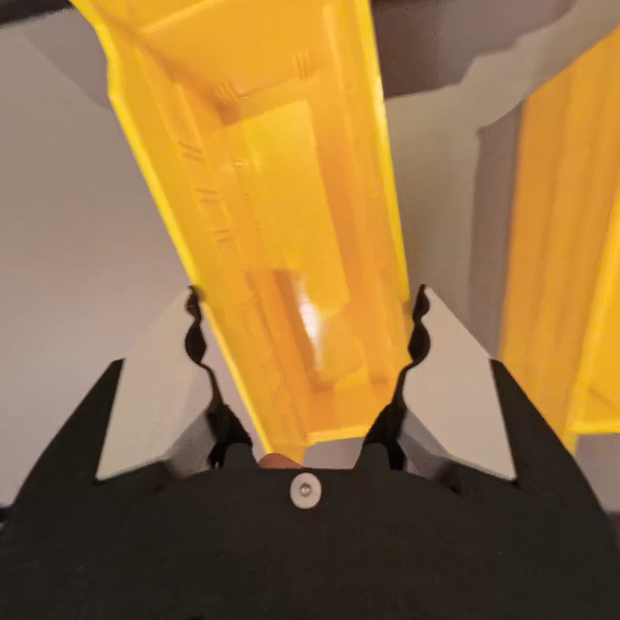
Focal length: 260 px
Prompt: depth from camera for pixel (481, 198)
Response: 22.1 cm

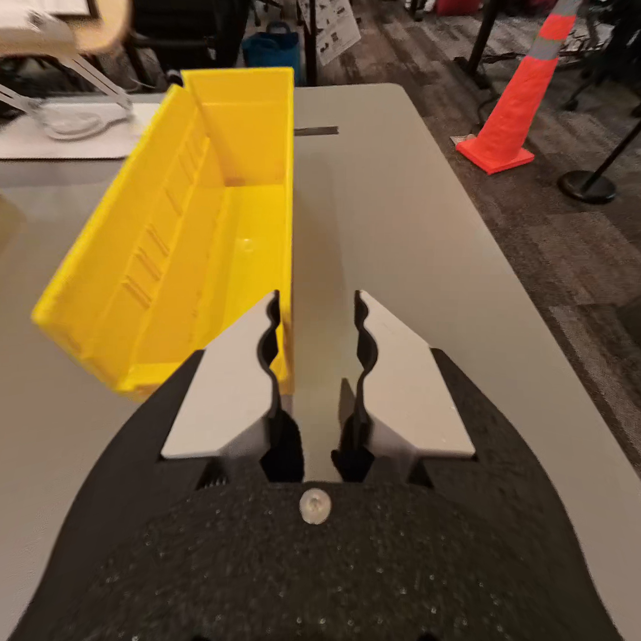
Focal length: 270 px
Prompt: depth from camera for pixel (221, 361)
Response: 8.7 cm

